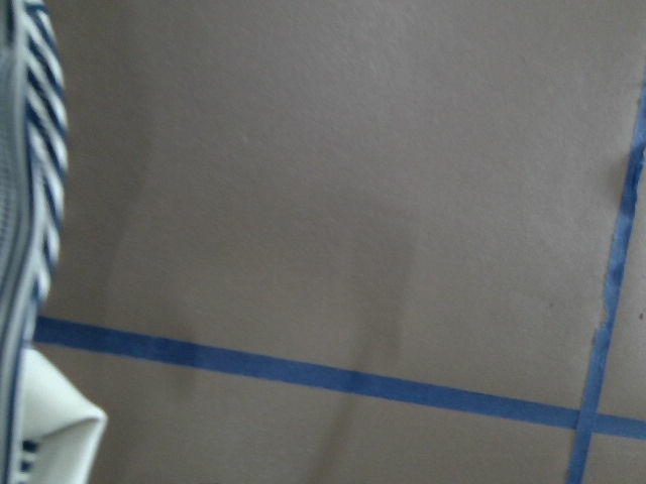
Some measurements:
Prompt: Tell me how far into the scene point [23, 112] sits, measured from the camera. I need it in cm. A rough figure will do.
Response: roughly 16 cm

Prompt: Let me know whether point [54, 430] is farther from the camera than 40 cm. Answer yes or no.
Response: no

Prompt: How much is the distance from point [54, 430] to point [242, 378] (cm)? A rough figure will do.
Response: roughly 7 cm

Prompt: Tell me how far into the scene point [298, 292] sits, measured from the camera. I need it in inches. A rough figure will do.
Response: roughly 8 in

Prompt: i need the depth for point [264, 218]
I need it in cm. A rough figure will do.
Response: roughly 19 cm

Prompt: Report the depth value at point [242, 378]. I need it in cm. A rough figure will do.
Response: roughly 19 cm

